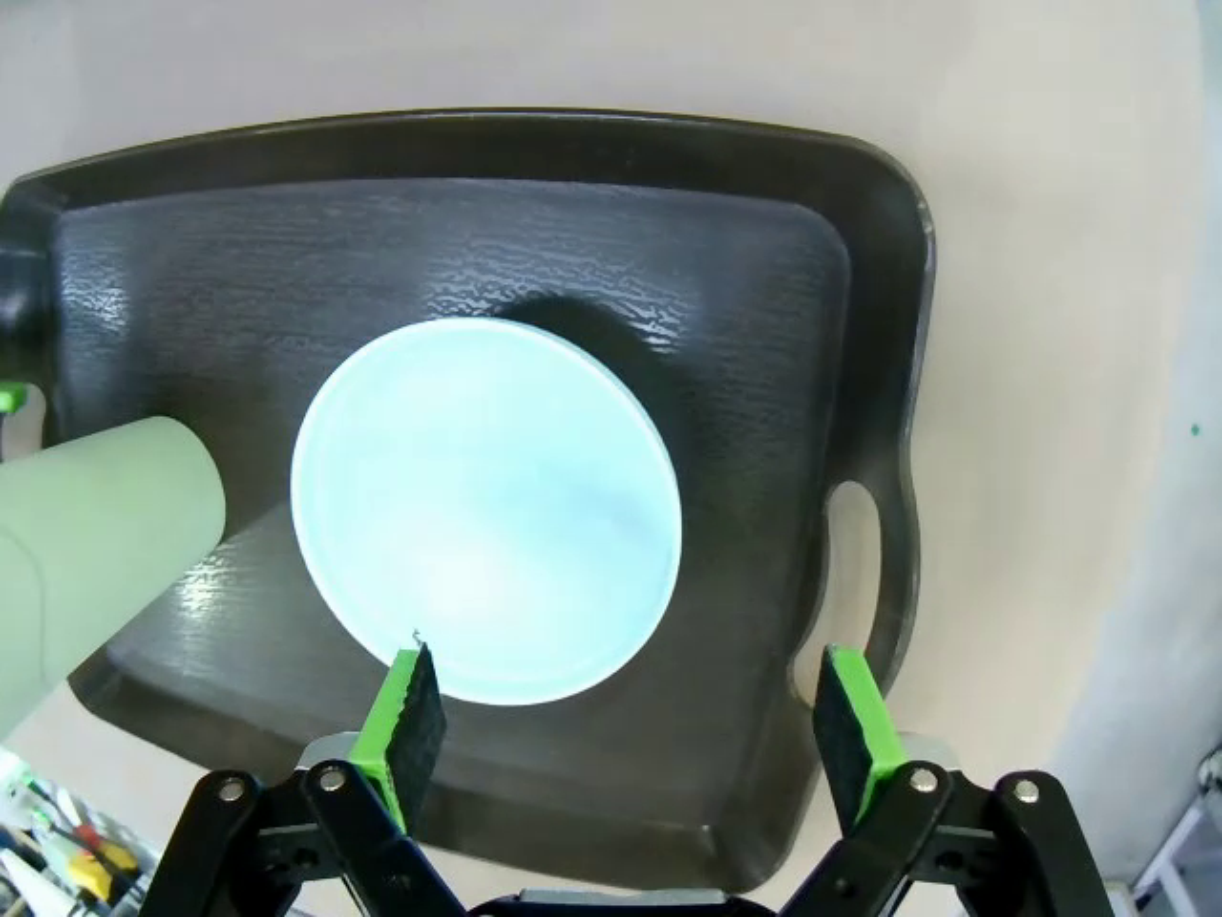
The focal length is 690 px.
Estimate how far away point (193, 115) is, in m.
0.213
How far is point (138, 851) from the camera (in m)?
0.642
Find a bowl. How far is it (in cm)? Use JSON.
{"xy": [485, 505], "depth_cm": 18.6}
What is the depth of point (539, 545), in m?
0.187
